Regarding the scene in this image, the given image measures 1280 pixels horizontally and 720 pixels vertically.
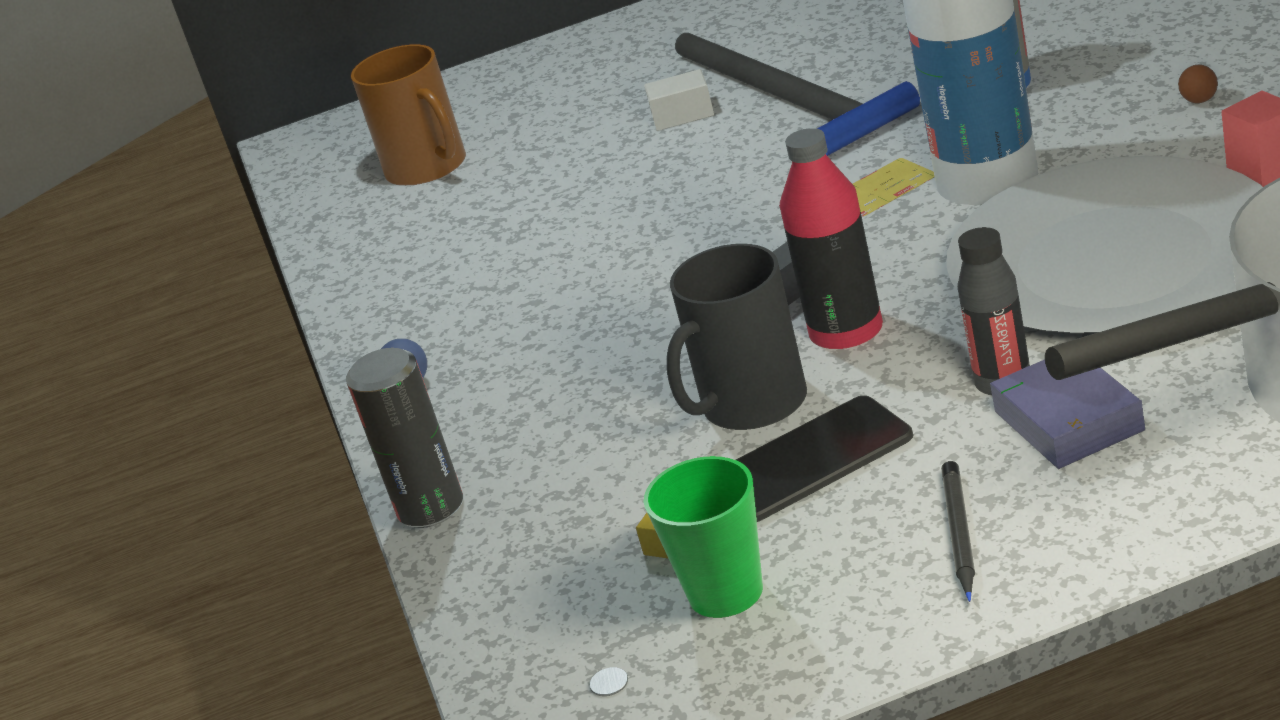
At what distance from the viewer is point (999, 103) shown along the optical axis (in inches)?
67.73

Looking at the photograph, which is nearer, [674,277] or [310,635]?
[674,277]

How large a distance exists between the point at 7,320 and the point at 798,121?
8.032 ft

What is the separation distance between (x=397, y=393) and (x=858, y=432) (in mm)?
337

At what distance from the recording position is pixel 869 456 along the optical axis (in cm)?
149.9

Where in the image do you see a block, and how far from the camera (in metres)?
[679, 99], 2.014 metres

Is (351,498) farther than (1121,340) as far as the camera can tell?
Yes

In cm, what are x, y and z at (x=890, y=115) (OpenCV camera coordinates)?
(23.1, -22.5, 191.8)

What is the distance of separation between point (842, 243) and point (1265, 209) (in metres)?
0.31

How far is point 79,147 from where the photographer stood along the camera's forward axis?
177.30 inches

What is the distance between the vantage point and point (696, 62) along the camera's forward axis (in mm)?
2140

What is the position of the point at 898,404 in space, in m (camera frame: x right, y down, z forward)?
(0.193, 0.033, 1.555)

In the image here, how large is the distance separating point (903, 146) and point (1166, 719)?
2.968ft

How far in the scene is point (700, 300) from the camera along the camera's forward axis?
159.3cm

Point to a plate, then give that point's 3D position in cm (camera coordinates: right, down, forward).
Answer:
[1114, 239], at (38.0, -9.7, 166.7)

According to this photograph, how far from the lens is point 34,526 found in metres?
3.36

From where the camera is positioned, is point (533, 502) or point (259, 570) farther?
point (259, 570)

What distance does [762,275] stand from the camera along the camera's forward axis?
158.0 cm

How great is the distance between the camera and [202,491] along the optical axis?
10.936 ft
